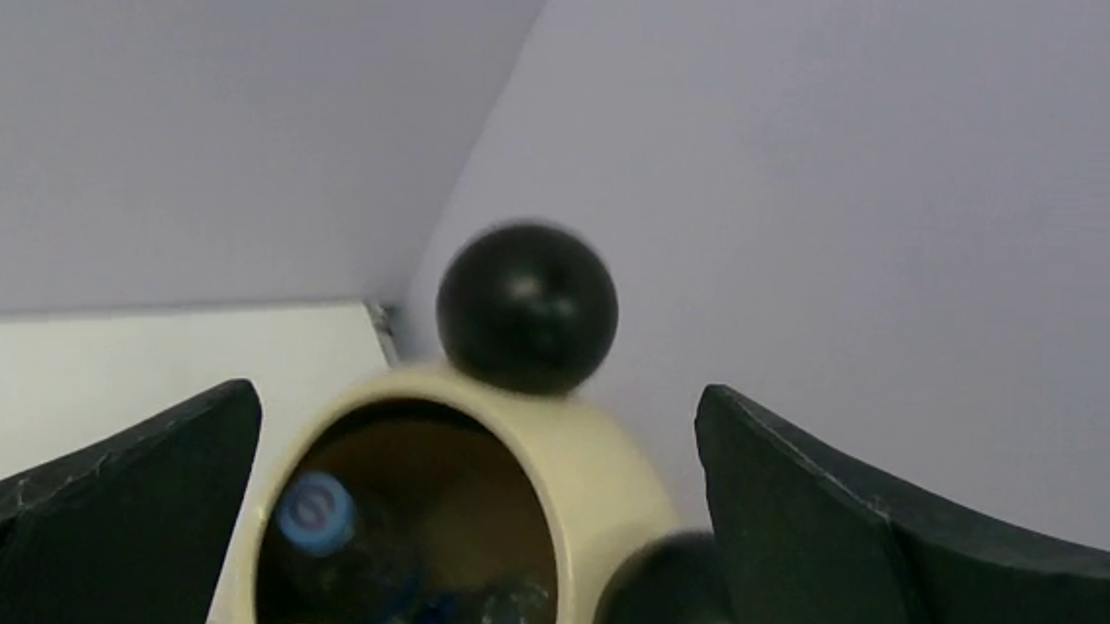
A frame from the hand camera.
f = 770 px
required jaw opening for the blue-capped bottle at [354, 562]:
5.5 cm
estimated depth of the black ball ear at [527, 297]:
29.0 cm
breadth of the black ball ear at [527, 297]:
7.2 cm
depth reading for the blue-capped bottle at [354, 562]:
34.9 cm
